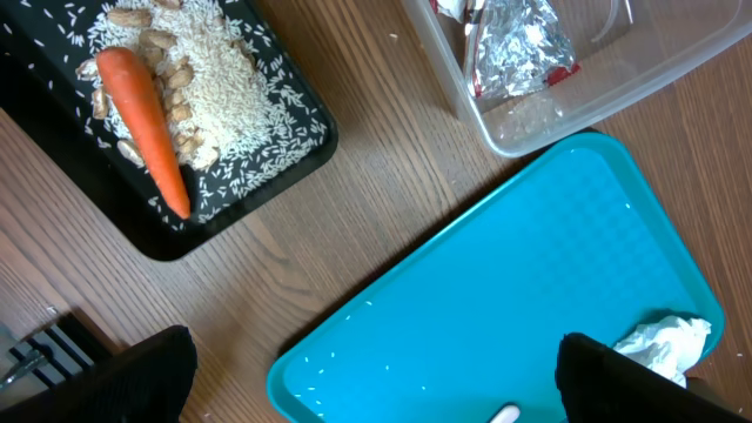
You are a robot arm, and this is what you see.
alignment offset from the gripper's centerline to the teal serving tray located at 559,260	17.8 cm right, then 13.3 cm down
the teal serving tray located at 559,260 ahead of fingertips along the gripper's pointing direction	24.3 cm
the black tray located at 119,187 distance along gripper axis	21.6 cm
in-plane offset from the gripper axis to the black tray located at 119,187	21.1 cm left, then 4.6 cm down
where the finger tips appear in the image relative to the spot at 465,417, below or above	above
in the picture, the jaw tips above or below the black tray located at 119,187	below
